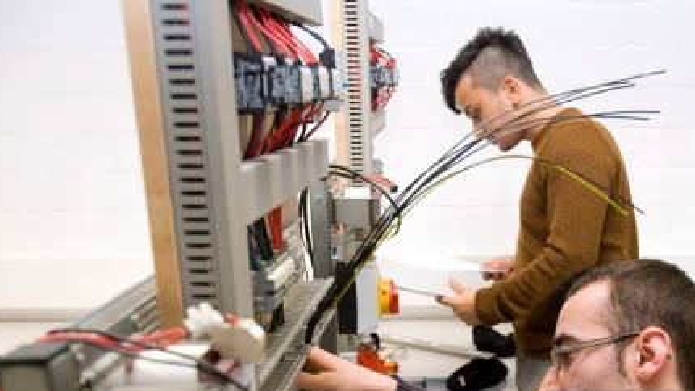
Input: How big is the eyeglasses along its longest side? Use metres.
Output: 0.13m
